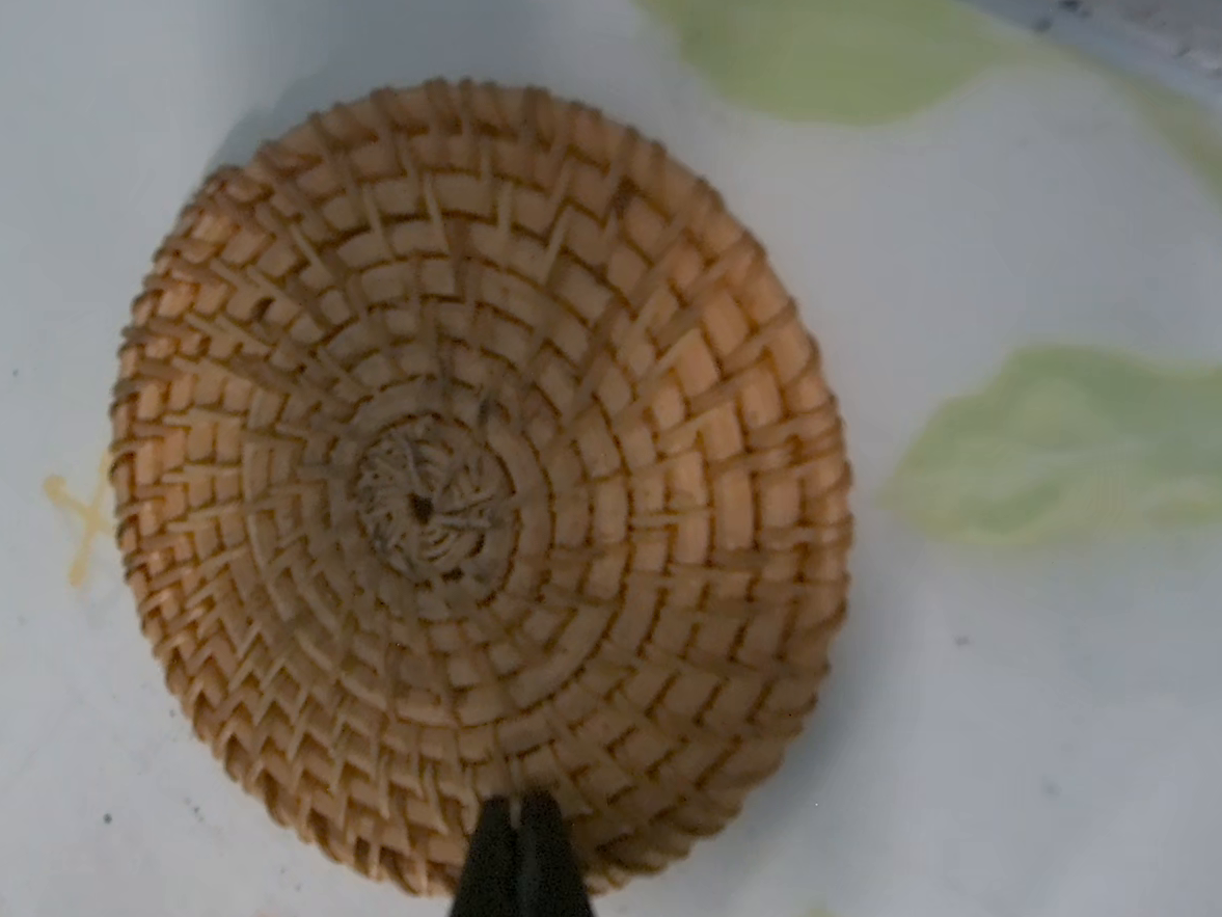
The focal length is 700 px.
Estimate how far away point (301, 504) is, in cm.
9.9
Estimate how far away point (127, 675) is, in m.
0.124
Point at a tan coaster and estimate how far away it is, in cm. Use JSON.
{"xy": [484, 460], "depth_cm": 8.9}
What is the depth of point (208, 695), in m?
0.105
